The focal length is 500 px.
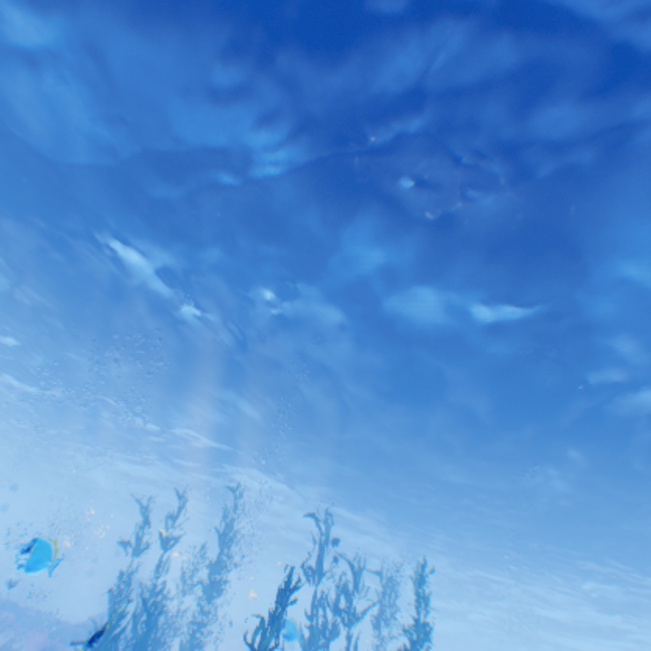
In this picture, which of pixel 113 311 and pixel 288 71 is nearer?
pixel 288 71

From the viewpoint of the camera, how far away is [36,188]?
12577 millimetres

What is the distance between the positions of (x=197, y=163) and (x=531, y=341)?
8.79 m

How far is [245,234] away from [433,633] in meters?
58.2

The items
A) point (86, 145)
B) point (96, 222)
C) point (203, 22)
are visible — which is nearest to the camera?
point (203, 22)

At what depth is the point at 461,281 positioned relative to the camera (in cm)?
1172

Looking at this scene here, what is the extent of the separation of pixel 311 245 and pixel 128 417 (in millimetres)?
16716

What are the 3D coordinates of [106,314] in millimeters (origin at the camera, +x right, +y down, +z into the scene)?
(-7488, -319, 16609)

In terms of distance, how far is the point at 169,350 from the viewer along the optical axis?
57.5 feet

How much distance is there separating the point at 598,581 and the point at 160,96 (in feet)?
95.5

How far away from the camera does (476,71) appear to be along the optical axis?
27.4 ft

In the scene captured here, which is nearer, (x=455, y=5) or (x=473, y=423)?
(x=455, y=5)

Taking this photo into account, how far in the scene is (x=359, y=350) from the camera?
14.7 meters

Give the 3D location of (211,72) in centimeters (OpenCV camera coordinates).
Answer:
(-205, -437, 926)

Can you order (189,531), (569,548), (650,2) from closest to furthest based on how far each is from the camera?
(650,2), (569,548), (189,531)

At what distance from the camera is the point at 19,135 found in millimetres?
11359

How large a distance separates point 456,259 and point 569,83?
3816 mm

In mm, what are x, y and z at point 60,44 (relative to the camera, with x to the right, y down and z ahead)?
(-4905, -5082, 9476)

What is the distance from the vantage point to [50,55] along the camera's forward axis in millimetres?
9685

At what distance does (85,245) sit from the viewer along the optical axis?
14.0m

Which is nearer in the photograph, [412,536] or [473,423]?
[473,423]

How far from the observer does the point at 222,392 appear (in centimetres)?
1912

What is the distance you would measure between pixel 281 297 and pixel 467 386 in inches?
236
